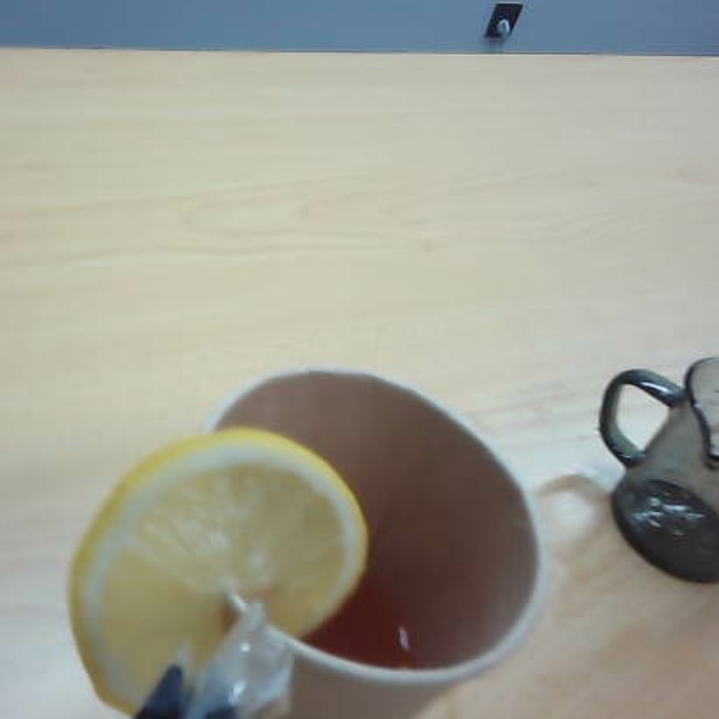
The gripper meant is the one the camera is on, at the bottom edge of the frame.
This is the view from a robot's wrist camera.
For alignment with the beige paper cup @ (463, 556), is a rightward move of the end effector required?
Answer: yes
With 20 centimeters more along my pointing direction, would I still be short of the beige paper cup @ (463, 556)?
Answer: no
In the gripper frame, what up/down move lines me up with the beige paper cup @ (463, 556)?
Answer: 4.3 centimeters down
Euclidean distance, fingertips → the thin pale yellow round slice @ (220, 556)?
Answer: 4.3 centimeters
